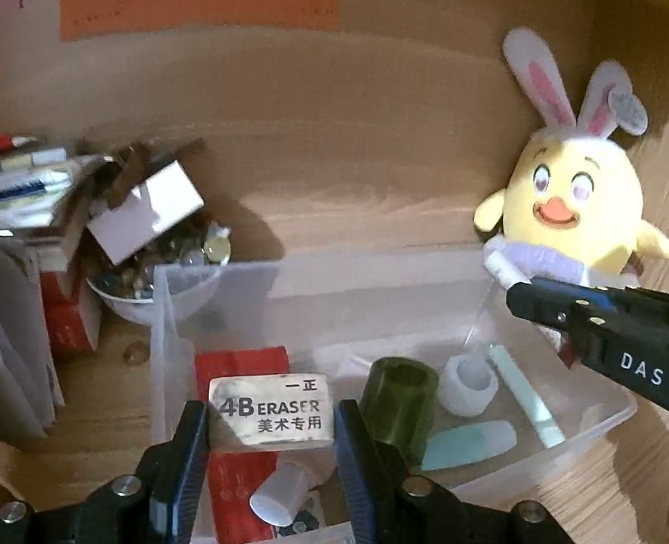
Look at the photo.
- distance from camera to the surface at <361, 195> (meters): 0.367
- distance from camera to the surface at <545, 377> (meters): 0.254
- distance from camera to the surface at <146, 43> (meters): 0.225
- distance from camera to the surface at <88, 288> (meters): 0.232
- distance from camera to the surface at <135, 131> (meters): 0.258
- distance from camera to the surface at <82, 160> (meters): 0.198
